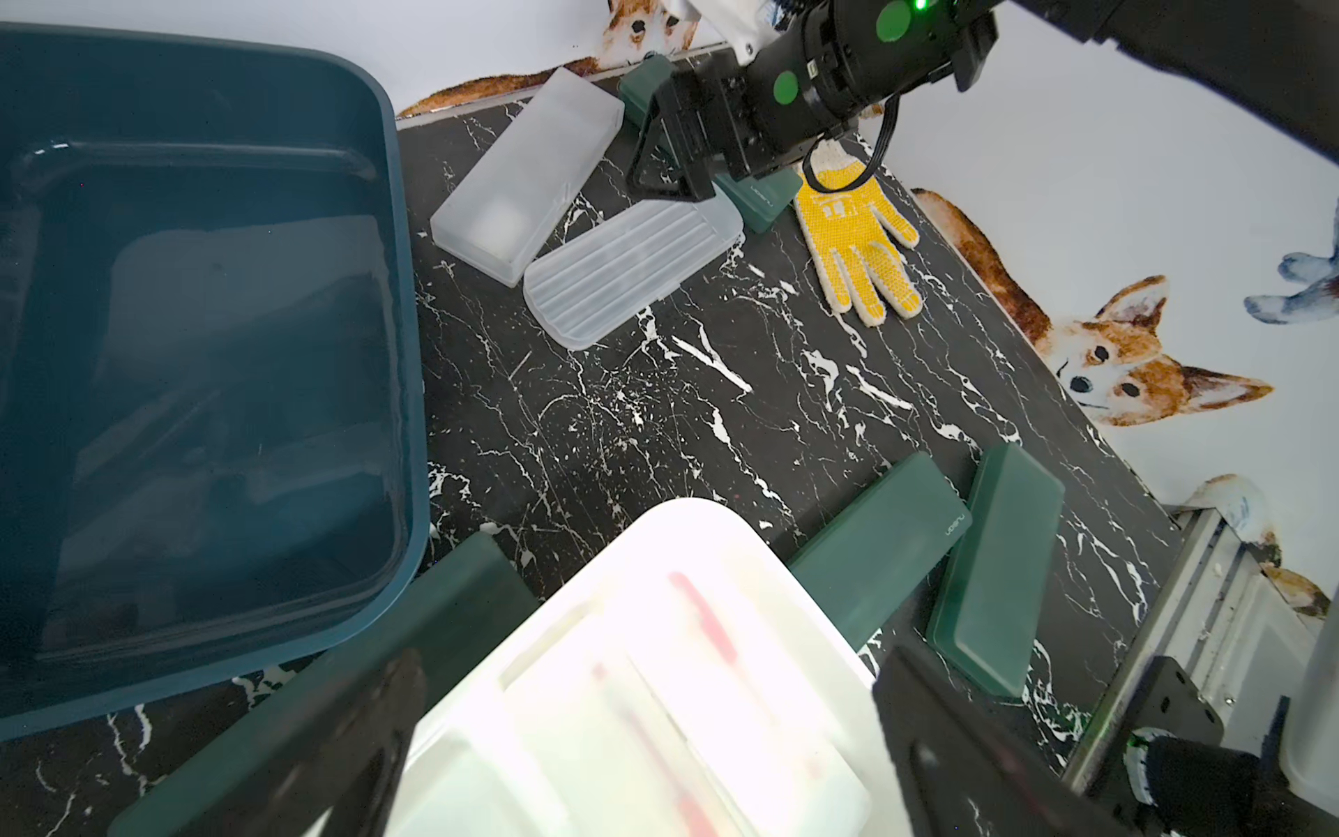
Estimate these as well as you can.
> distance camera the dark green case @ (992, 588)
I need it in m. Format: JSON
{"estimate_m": 0.372}
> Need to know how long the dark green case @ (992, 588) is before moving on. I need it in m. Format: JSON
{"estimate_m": 0.197}
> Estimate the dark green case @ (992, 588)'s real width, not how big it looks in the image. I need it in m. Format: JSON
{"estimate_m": 0.081}
